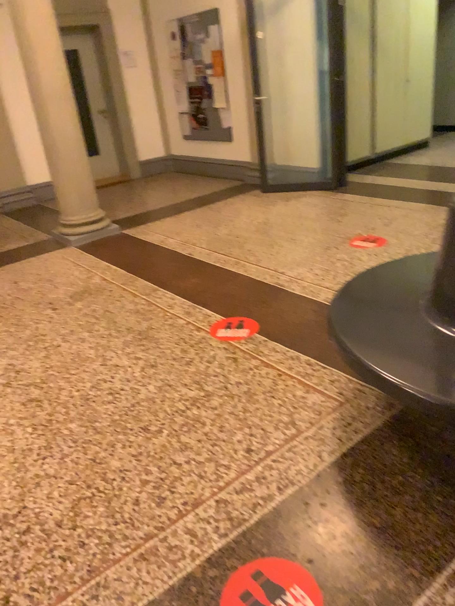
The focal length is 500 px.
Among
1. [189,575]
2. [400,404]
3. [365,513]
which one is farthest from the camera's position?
[400,404]

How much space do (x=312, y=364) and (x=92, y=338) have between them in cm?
138

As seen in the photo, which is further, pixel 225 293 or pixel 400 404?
pixel 225 293

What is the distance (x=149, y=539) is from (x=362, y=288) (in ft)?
4.45

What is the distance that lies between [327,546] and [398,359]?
2.14 feet

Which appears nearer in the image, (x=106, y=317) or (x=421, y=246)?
(x=106, y=317)

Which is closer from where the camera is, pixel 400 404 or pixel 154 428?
pixel 400 404

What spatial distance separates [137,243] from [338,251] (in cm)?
192

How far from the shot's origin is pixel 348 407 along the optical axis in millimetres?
2215

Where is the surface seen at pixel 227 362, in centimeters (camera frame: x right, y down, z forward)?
(1, 35, 269)

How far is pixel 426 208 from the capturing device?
15.8ft

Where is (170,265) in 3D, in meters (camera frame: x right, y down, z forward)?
(-0.46, -0.26, 4.16)

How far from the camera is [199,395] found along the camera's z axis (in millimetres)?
2438

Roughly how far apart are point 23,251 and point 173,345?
2.73 metres

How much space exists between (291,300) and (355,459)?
146 cm

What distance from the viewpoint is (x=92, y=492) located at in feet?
6.29

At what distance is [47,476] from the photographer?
2.03 meters

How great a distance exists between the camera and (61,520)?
71.3 inches

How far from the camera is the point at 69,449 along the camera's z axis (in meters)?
2.16

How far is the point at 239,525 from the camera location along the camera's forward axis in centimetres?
171

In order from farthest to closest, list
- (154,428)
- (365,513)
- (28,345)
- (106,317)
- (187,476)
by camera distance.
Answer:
(106,317) → (28,345) → (154,428) → (187,476) → (365,513)

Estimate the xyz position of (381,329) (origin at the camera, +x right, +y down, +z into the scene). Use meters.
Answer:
(0.60, 0.13, 1.94)

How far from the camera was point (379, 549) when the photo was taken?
1567 millimetres
